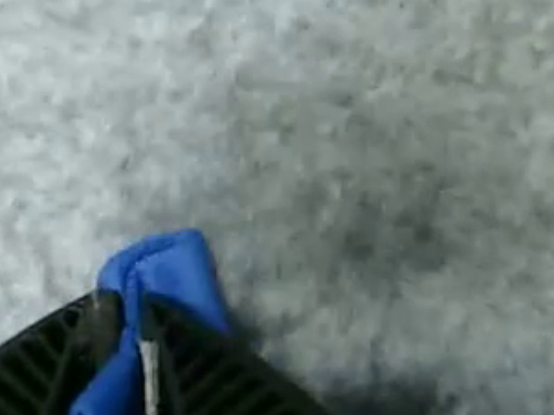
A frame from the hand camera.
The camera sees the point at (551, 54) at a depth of 127 mm.
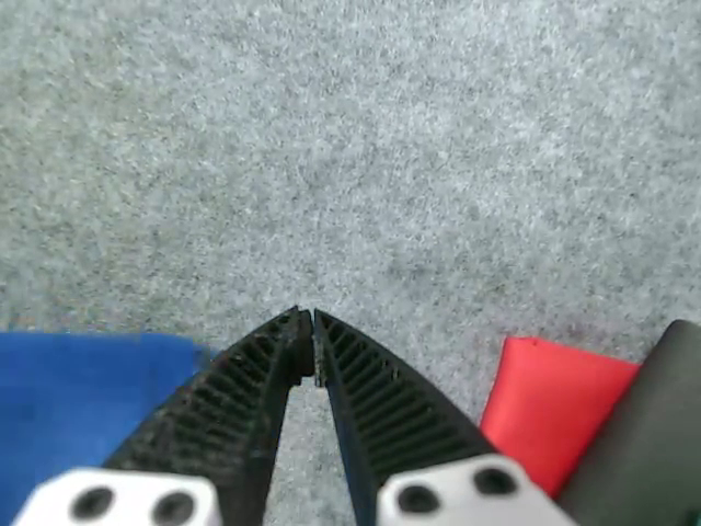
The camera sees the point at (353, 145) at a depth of 156 mm.
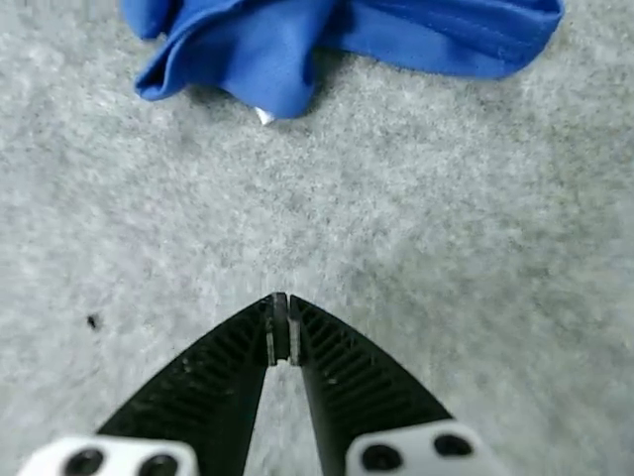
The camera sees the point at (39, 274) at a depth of 171 mm.
